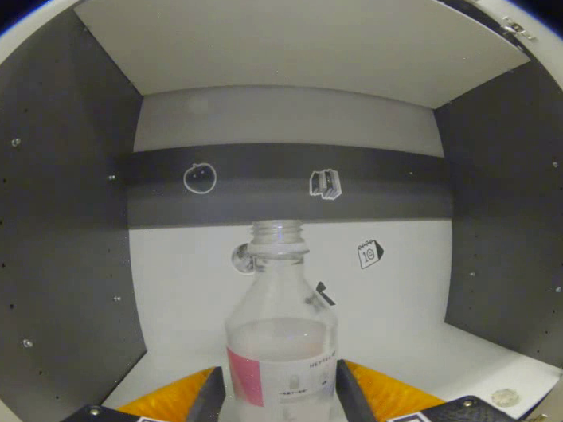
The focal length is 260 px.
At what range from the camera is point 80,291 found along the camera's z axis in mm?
171

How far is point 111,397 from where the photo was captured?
0.504 ft

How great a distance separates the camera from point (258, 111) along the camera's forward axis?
0.355 metres

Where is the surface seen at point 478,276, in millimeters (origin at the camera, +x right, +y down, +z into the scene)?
(322, 107, 308)

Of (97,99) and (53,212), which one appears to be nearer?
(53,212)

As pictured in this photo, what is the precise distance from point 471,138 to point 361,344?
0.430 m

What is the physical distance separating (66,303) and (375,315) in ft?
1.353

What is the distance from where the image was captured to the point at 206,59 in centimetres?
28.0

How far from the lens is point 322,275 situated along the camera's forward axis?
0.351 m

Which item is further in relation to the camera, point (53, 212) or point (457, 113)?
point (457, 113)

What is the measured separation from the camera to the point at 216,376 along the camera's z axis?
0.397 feet

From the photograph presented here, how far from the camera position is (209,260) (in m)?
0.325

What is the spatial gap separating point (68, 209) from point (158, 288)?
0.612ft

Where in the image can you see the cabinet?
[33, 211]

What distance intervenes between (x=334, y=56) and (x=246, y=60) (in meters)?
0.118

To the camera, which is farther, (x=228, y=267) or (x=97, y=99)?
(x=228, y=267)

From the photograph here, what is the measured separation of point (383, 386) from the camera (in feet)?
0.310

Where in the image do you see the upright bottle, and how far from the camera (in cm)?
(280, 362), 9.9 cm

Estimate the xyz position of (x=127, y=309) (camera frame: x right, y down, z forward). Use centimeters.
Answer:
(-20.1, 13.9, 26.3)
